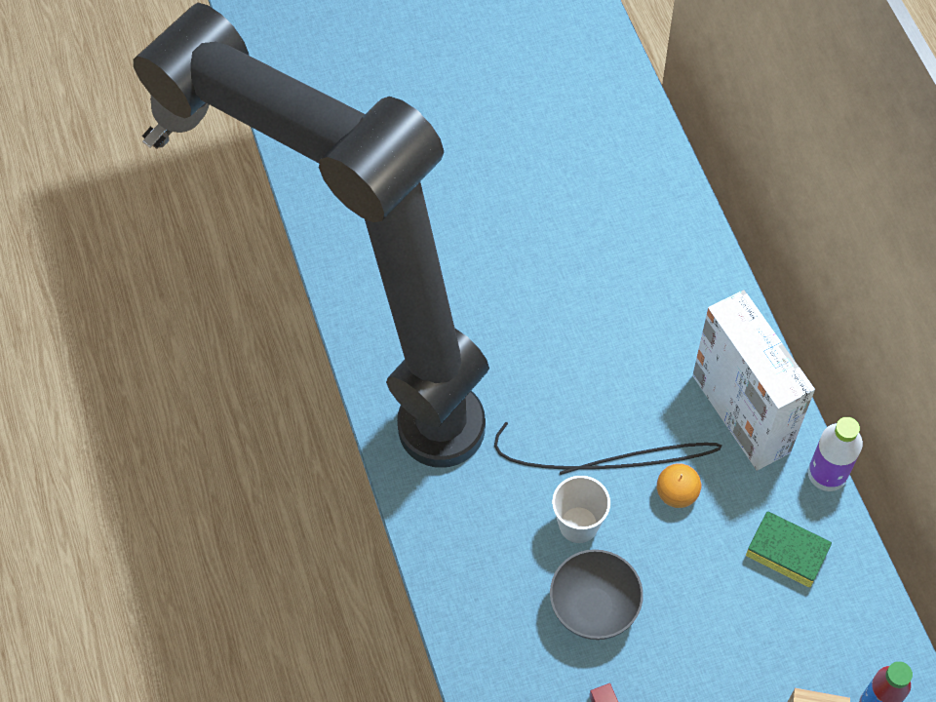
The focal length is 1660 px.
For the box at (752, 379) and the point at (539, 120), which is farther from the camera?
The point at (539, 120).
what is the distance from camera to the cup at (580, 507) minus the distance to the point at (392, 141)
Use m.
0.51m.
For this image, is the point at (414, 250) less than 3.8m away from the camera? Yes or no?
Yes.
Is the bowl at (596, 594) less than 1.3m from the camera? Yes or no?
No.
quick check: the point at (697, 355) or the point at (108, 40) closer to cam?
The point at (697, 355).
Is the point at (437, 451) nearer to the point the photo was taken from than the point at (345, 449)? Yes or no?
Yes.
